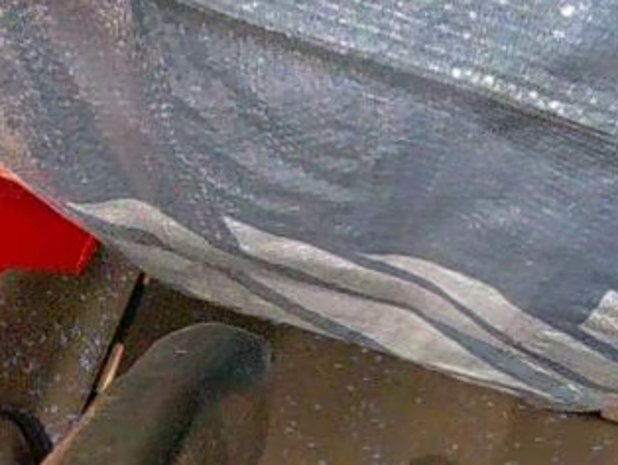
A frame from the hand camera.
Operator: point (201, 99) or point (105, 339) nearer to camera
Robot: point (201, 99)
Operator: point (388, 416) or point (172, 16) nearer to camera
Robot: point (172, 16)
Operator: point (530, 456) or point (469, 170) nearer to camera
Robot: point (469, 170)
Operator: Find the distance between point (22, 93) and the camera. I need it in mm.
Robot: 268
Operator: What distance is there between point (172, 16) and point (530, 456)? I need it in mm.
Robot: 513
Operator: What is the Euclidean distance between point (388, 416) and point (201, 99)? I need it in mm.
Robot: 458
